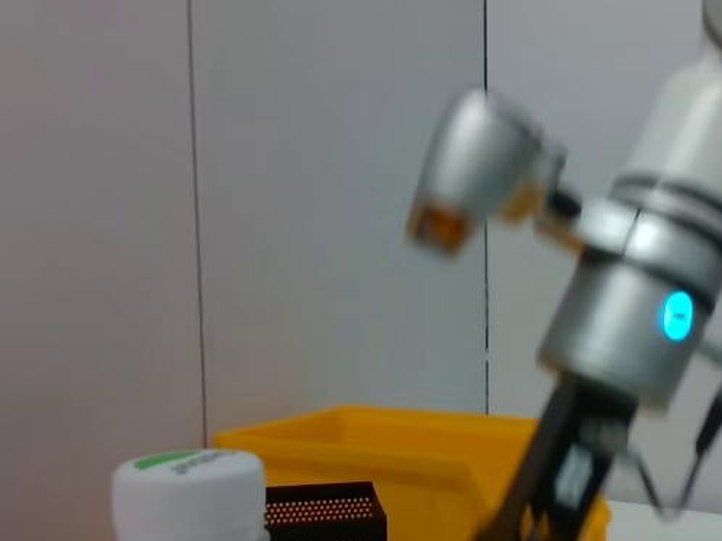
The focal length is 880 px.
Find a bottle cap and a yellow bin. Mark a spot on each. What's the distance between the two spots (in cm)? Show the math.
Bottle cap: pixel (184, 506), depth ≈ 18.2 cm
Yellow bin: pixel (440, 470), depth ≈ 48.1 cm
Offset in the image plane ≈ 5.8 cm
Depth offset = 48.1 − 18.2 = 29.9 cm
Distance = √(offset in the image plane² + depth offset²) = √(5.8² + 29.9²) = 30.5 cm
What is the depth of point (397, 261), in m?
0.776
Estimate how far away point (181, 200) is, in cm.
56.1
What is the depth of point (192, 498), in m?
0.182
